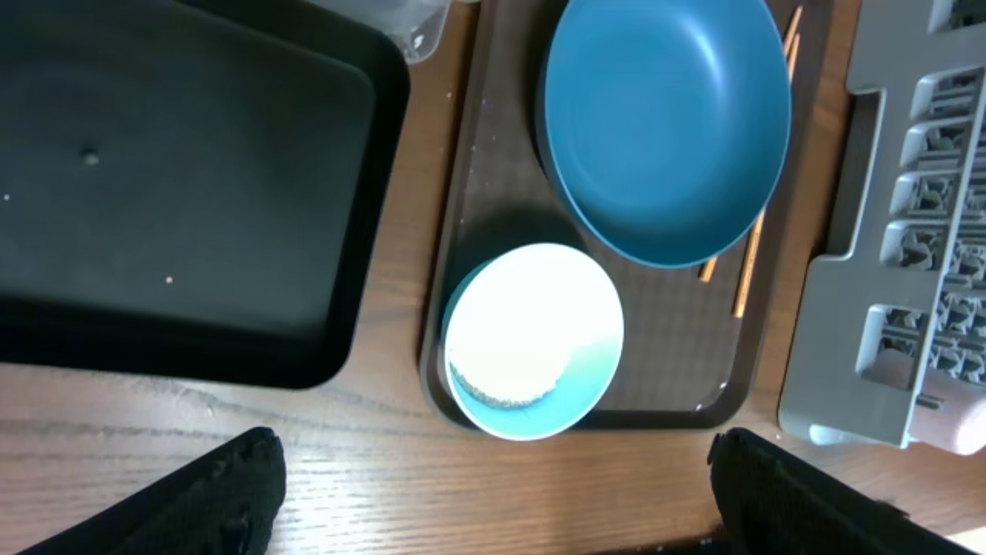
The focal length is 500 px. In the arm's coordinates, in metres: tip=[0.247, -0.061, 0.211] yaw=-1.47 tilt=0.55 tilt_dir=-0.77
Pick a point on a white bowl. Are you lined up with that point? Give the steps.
White bowl: at (535, 343)
Spot straight below the gripper: (338, 296)
Error right in the picture ~ 0.125 m
Error up in the picture ~ -0.038 m
Picture right, in the arm's axes = (cos(yaw), sin(yaw)) = (cos(-1.47), sin(-1.47)) = (0.101, -0.995)
Picture up, in the arm's axes = (-sin(yaw), cos(yaw)) = (0.995, 0.101)
Move = error right * picture right + error up * picture up = 0.125 * (0.101, -0.995) + (-0.038) * (0.995, 0.101) = (-0.025, -0.128) m
Target = tip + move = (0.247, -0.061) + (-0.025, -0.128) = (0.222, -0.189) m
Distance to move = sqrt((-0.025)**2 + (-0.128)**2) = 0.130 m
Lined up (within 0.02 m)? 0.130 >= 0.02, so no
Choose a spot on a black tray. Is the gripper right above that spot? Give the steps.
Black tray: at (170, 184)
Spot straight below the gripper: (338, 296)
Error right in the picture ~ -0.080 m
Error up in the picture ~ 0.060 m
Picture right, in the arm's axes = (cos(yaw), sin(yaw)) = (cos(-1.47), sin(-1.47)) = (0.101, -0.995)
Picture up, in the arm's axes = (-sin(yaw), cos(yaw)) = (0.995, 0.101)
Move = error right * picture right + error up * picture up = -0.080 * (0.101, -0.995) + 0.060 * (0.995, 0.101) = (0.052, 0.086) m
Target = tip + move = (0.247, -0.061) + (0.052, 0.086) = (0.299, 0.025) m
Distance to move = sqrt(0.052**2 + 0.086**2) = 0.100 m
Lined up (within 0.02 m)? 0.100 >= 0.02, so no
